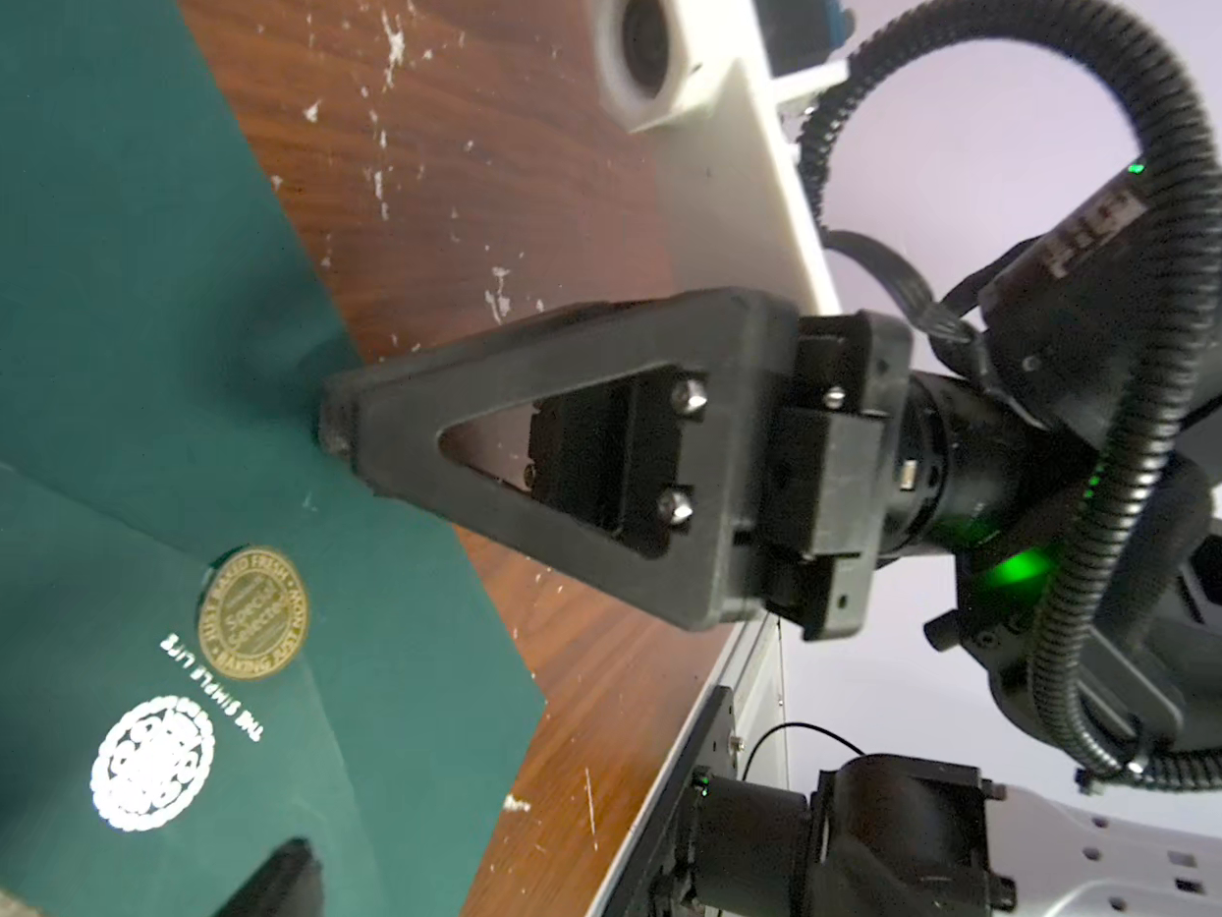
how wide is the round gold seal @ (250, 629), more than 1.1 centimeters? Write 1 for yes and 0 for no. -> 1
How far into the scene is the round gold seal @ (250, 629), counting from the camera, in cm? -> 13.2 centimeters.
